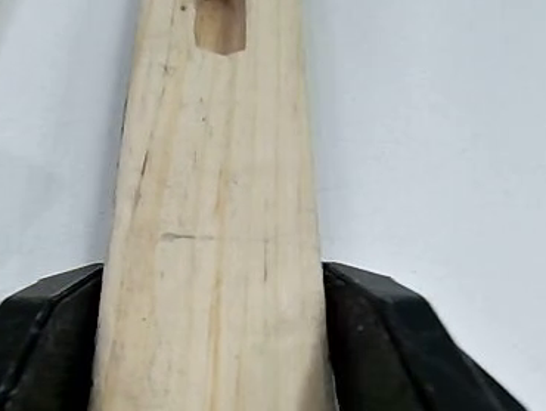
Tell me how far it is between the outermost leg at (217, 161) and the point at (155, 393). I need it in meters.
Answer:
around 0.048 meters
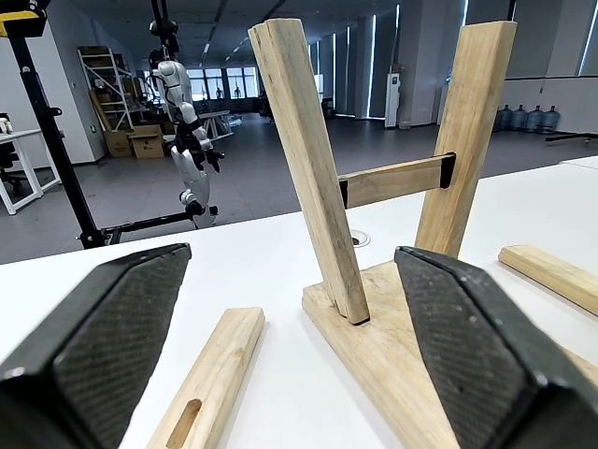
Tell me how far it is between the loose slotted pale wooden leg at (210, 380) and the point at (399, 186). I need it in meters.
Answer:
around 0.202 meters
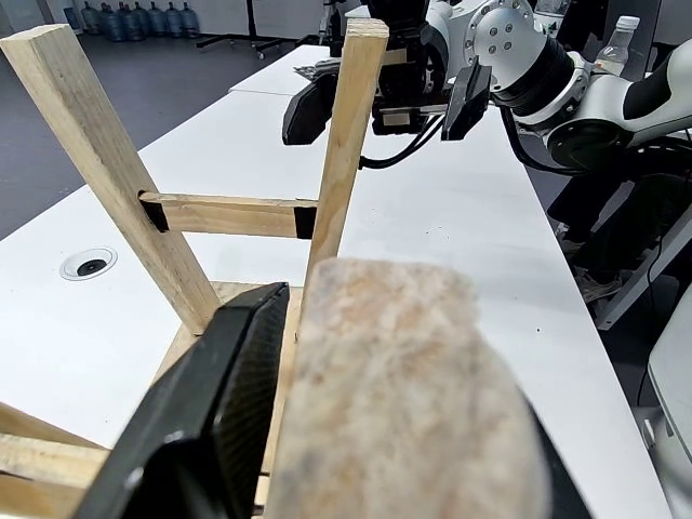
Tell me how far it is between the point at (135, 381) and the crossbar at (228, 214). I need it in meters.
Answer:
around 0.193 meters
